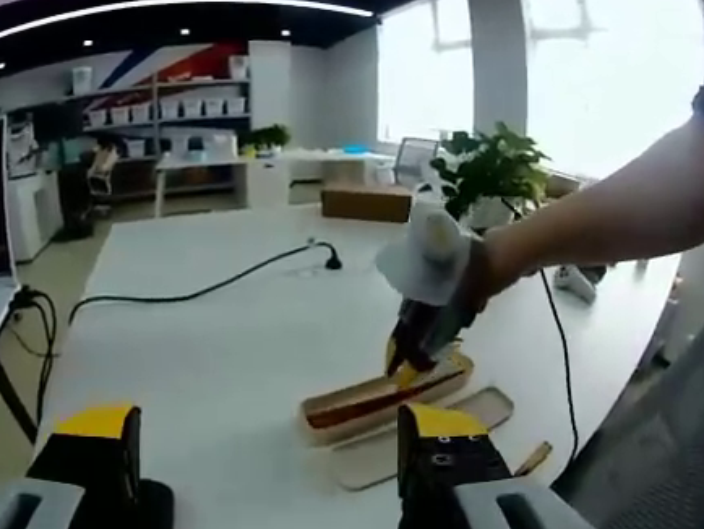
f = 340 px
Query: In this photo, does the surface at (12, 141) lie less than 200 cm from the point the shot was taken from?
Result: No
